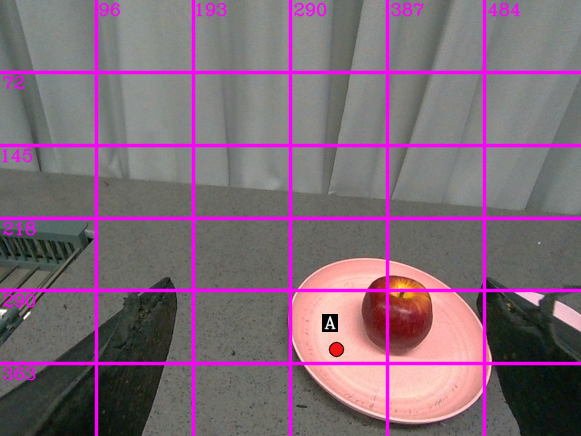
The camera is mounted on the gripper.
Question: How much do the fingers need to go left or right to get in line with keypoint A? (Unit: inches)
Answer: Right 1.7 inches.

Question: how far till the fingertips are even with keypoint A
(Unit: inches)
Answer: 8.2 inches.

